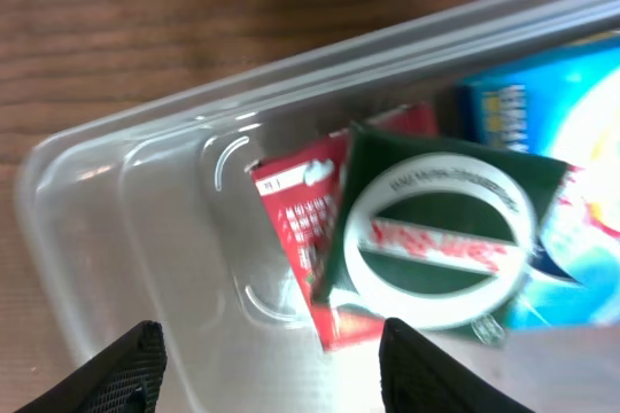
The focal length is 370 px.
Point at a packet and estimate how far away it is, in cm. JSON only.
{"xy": [447, 200], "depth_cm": 10.8}
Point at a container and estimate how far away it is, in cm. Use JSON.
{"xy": [148, 228], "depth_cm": 20.4}
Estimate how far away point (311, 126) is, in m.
0.17
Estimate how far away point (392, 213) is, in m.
0.11
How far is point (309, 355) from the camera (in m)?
0.21
